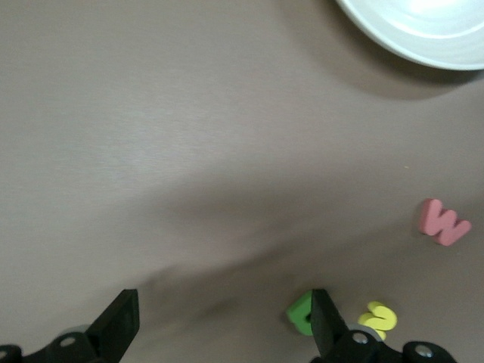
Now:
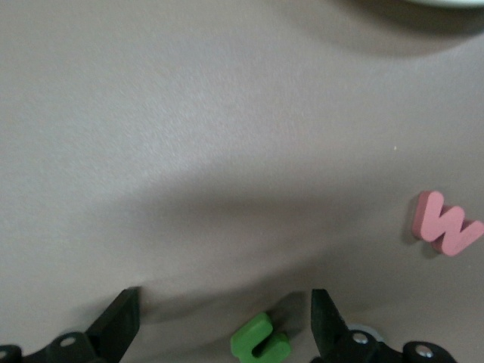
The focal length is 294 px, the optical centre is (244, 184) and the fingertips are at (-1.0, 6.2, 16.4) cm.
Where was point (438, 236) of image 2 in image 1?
[437, 231]
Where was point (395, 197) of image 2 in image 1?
[402, 202]
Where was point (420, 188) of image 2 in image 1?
[423, 196]
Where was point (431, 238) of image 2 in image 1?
[432, 233]
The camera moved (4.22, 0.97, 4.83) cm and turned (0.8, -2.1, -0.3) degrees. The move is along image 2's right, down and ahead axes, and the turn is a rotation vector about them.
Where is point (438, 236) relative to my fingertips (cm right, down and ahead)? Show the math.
Same point in image 1: (437, 231)
Lens distortion: small
Corrected for the turn = (437, 231) rotated by (-0.8, 2.1, 0.3) degrees = (453, 238)
Parallax in x = 453 - 438 = 15 px
Pixels from centre = 453 - 244 = 209 px
Depth = (focal length * move right - pixels from centre * move ahead) / parallax = (294 * 4.22 - 209 * 4.83) / 15 = (1240.68 - 1009.47) / 15 = 231.21 / 15 = 15.4 cm
Right of the camera = (x - centre x) * depth / focal length = (438 - 244) * 15.4 / 294 = 10.2 cm
Down from the camera = (y - centre y) * depth / focal length = (236 - 184) * 15.4 / 294 = 2.7 cm
From the fingertips = (right, down, depth) - fingertips = (10.2, 2.7, 15.4) - (-1.0, 6.2, 16.4) = (11.2, -3.5, -1.0) cm
Between the fingers? no
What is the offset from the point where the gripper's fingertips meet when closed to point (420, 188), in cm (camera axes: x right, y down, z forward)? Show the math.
Same point in image 1: (423, 196)
Lens distortion: small, but the shift is too small to rely on once the turn is undone
Estimated depth: about 15.4 cm
Right of the camera = (x - centre x) * depth / focal length = (420 - 244) * 15.4 / 294 = 9.2 cm
Down from the camera = (y - centre y) * depth / focal length = (188 - 184) * 15.4 / 294 = 0.2 cm
From the fingertips = (right, down, depth) - fingertips = (9.2, 0.2, 15.4) - (-1.0, 6.2, 16.4) = (10.2, -6.0, -1.0) cm
Between the fingers? no
